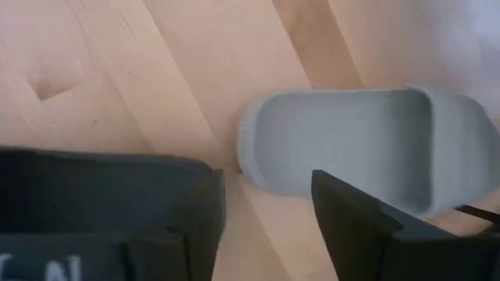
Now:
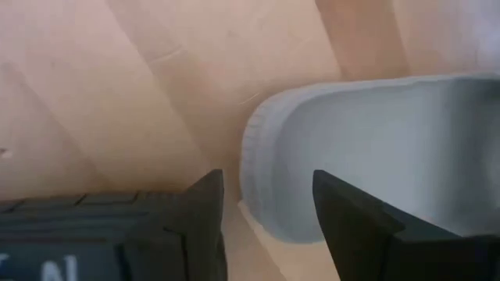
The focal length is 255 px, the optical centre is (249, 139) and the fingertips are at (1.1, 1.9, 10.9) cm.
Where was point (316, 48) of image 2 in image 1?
[289, 66]
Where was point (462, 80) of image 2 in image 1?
[395, 93]
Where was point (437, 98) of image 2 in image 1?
[377, 105]
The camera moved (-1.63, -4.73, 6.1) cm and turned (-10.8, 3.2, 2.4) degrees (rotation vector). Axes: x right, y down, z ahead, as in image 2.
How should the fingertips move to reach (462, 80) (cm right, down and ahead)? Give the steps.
In image 1: (395, 93)
Lens distortion: small
Without the rotation = (395, 93) rotated by (10.8, -3.2, -2.4) degrees = (381, 37)
Shift in x = 381 - 462 = -81 px
Pixels from centre = 381 - 249 = 132 px
Depth = (focal length * move right - pixels from centre * move ahead) / shift = (255 * (-1.63) - 132 * 6.1) / (-81) = (-415.65 - 805.2) / (-81) = -1220.85 / (-81) = 15.1 cm
Right of the camera ~ 12.8 cm
Down from the camera ~ -3.6 cm
From the fingertips = (right, down, depth) - fingertips = (12.8, -3.6, 15.1) - (1.1, 1.9, 10.9) = (11.7, -5.5, 4.2) cm
If I closed now, would that point be between the fingertips? no
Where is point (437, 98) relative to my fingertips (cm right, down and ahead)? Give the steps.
In image 1: (377, 105)
Lens distortion: small
Without the rotation = (377, 105) rotated by (10.8, -3.2, -2.4) degrees = (362, 51)
Shift in x = 362 - 437 = -75 px
Pixels from centre = 362 - 249 = 113 px
Depth = (focal length * move right - pixels from centre * move ahead) / shift = (255 * (-1.63) - 113 * 6.1) / (-75) = (-415.65 - 689.3) / (-75) = -1104.95 / (-75) = 14.7 cm
Right of the camera ~ 11.0 cm
Down from the camera ~ -2.4 cm
From the fingertips = (right, down, depth) - fingertips = (11.0, -2.4, 14.7) - (1.1, 1.9, 10.9) = (9.9, -4.3, 3.8) cm
If I closed now, would that point be between the fingertips? no
